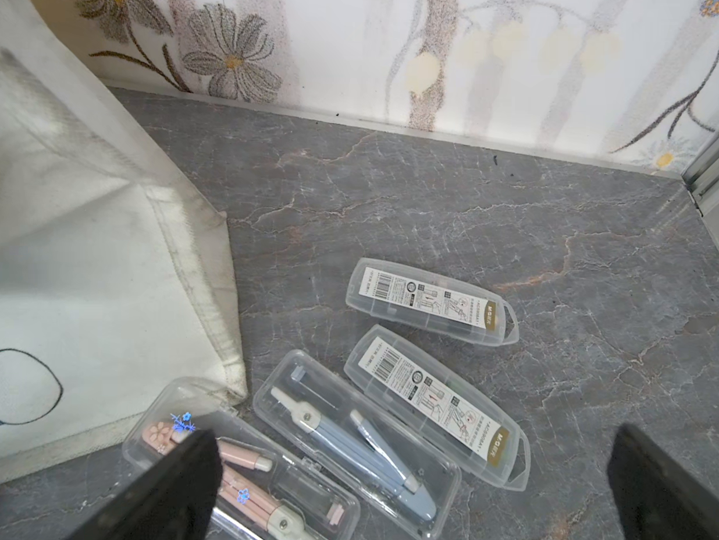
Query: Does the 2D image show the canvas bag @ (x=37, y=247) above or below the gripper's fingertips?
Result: In the 2D image, the canvas bag @ (x=37, y=247) is above the gripper's fingertips.
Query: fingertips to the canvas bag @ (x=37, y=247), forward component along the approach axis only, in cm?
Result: About 6.8 cm.
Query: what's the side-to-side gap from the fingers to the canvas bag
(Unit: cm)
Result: It's 14.3 cm to the left.
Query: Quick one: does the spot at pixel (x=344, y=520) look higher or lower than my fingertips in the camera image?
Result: The spot at pixel (x=344, y=520) is lower in the camera image.
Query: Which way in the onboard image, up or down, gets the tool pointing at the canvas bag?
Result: In the picture, up.
